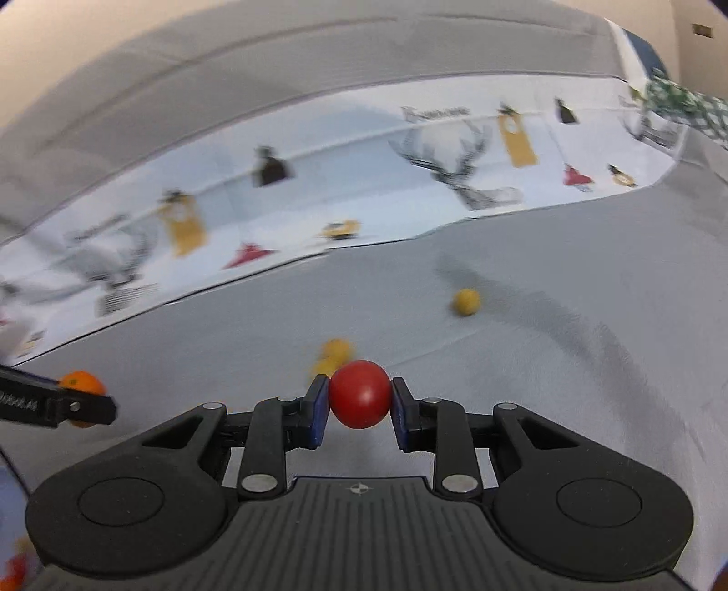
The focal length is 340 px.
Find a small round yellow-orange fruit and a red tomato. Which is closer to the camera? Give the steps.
Small round yellow-orange fruit: at (466, 302), depth: about 32.9 cm
Red tomato: at (360, 388), depth: about 13.3 cm
Depths: 13.3 < 32.9
Closer: red tomato
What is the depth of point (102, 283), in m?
0.490
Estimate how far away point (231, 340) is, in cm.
35.7
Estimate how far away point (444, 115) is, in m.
0.520
